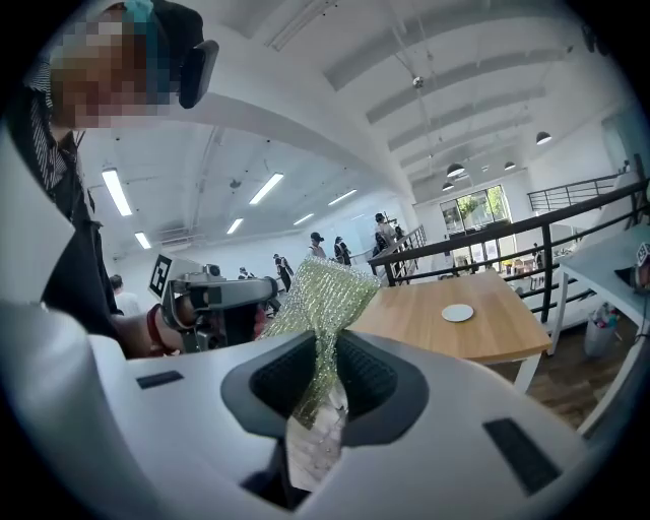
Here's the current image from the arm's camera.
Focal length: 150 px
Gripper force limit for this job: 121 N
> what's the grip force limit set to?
The gripper force limit is 121 N.
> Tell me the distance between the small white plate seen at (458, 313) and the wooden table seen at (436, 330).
0.16 m
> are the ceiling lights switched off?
no, they're on
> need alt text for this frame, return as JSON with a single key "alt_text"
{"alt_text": "Fisheye view from a gripper holding a crinkled, shiny translucent sheet in a bright white room with people in the background"}
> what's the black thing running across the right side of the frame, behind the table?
a metal railing
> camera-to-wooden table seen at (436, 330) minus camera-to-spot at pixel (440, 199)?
-5.24 m
